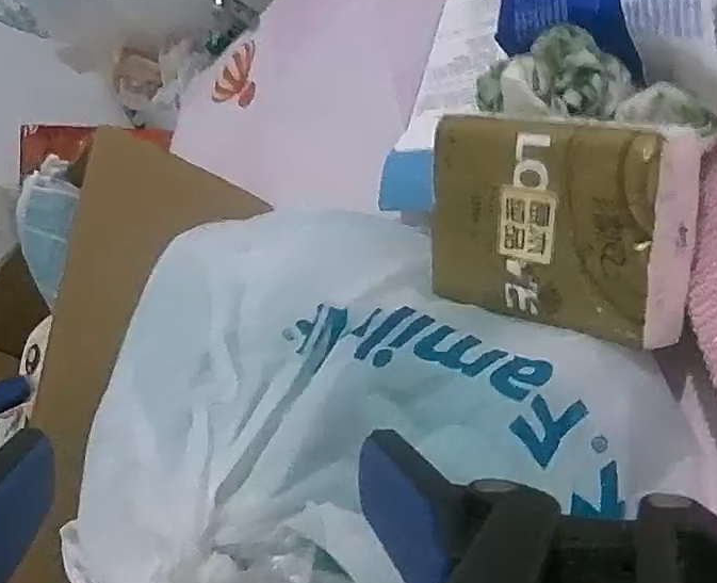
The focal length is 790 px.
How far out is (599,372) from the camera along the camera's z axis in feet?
0.62

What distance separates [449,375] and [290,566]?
0.06 meters

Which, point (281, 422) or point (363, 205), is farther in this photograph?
point (363, 205)

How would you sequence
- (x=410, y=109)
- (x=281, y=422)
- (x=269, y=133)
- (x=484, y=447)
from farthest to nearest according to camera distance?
1. (x=269, y=133)
2. (x=410, y=109)
3. (x=281, y=422)
4. (x=484, y=447)

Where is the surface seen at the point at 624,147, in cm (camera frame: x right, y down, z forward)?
(6.8, -3.5, 19.2)

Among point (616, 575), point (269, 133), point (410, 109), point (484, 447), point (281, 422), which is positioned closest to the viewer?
point (616, 575)

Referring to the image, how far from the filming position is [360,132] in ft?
1.41

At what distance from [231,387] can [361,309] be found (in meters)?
0.04

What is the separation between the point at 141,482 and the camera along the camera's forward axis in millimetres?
225

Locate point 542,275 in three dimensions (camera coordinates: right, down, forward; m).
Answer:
(0.050, -0.004, 0.212)

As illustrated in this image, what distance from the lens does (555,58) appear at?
226 mm

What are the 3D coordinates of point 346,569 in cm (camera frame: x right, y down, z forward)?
(-0.1, 6.6, 18.4)

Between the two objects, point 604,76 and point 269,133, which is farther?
point 269,133

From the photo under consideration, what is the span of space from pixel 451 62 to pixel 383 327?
183mm

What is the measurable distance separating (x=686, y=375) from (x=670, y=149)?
69 millimetres

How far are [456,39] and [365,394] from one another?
0.21 m

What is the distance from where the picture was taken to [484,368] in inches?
7.41

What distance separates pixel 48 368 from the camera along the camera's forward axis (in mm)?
318

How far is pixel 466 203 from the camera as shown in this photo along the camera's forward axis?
23.2cm

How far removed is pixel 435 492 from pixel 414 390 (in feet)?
0.29

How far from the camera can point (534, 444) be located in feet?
0.57

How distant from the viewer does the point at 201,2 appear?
1.89m
